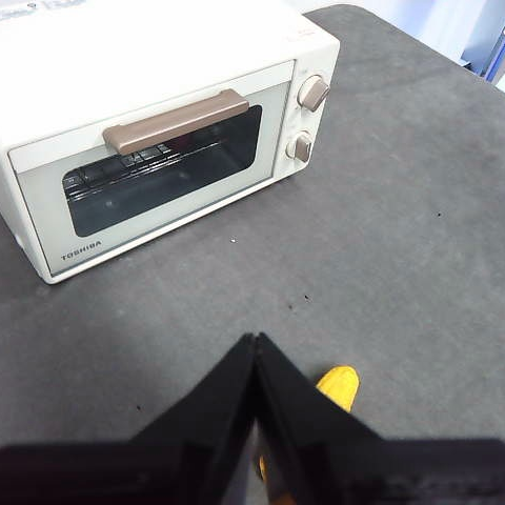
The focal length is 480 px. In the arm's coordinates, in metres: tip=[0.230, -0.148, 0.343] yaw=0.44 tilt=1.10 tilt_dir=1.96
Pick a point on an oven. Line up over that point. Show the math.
Oven: pixel (119, 52)
Where the gripper would land: below the picture
Error right in the picture ~ -0.117 m
Error up in the picture ~ 0.382 m
Picture right, in the arm's axes = (cos(yaw), sin(yaw)) = (cos(0.44), sin(0.44)) = (0.905, 0.426)
Picture up, in the arm's axes = (-sin(yaw), cos(yaw)) = (-0.426, 0.905)
Move = error right * picture right + error up * picture up = -0.117 * (0.905, 0.426) + 0.382 * (-0.426, 0.905) = (-0.269, 0.296) m
New position = tip + move = (0.230, -0.148) + (-0.269, 0.296) = (-0.039, 0.148) m
Distance to move = sqrt((-0.269)**2 + 0.296**2) = 0.400 m
Already lined up (within 0.02 m)? 0.400 >= 0.02, so no
